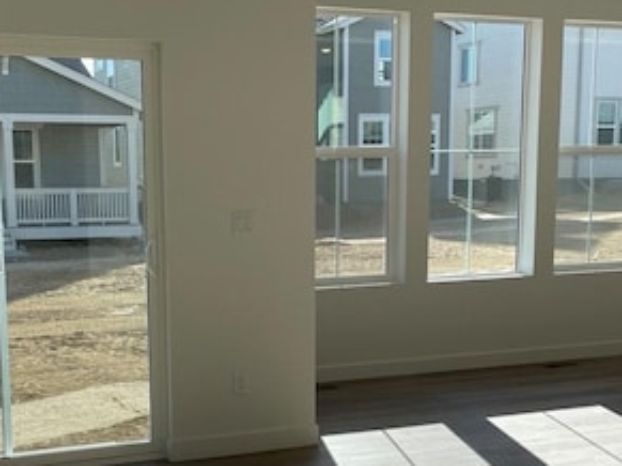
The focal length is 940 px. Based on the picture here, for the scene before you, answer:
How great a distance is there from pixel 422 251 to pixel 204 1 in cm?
259

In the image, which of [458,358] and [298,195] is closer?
[298,195]

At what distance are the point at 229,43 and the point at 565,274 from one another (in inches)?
136

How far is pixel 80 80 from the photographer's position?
4.27 m

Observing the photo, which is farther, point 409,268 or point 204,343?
point 409,268

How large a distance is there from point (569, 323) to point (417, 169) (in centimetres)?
168

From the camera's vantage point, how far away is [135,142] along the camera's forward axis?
4389mm

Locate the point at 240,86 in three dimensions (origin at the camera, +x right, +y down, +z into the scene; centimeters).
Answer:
(-33, -67, 446)

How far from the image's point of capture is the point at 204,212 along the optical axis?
174 inches

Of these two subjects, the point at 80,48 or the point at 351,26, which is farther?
the point at 351,26

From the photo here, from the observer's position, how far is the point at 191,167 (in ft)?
14.4

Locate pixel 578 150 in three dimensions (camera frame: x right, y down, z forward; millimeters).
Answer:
(1875, -565, 6880)

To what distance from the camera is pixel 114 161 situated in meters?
4.36

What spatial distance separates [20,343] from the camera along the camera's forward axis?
422cm

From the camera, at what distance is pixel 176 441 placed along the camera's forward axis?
14.4ft

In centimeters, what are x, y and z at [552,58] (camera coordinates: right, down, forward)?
(162, -116, 664)

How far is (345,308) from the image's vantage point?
614 cm

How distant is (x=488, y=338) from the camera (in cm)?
660

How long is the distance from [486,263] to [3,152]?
366cm

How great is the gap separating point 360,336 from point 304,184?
6.15 feet

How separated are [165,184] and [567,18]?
11.7 feet
